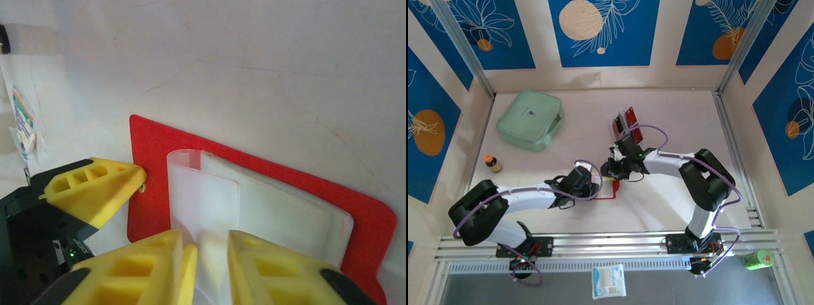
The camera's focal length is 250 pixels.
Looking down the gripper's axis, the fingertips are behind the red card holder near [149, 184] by 8.6 cm.
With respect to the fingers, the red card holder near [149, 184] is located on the left.
